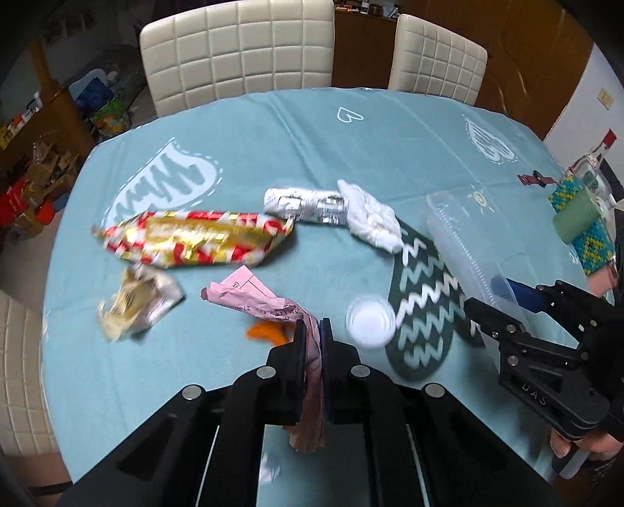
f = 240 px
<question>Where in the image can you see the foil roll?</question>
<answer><304, 205></answer>
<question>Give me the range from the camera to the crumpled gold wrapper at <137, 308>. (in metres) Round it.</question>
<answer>0.16</answer>
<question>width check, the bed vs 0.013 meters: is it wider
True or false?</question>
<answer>Bed not visible.</answer>
